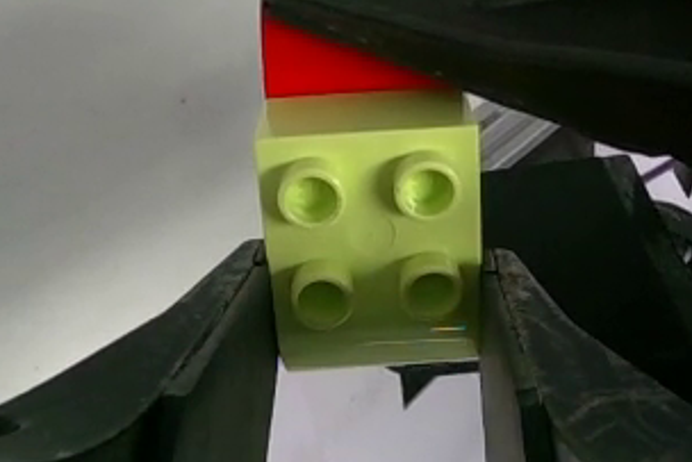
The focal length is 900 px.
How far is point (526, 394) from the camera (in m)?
0.085
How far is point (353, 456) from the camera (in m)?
0.544
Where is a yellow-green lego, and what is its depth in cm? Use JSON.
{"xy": [367, 178], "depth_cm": 13.1}
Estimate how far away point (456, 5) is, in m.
0.131
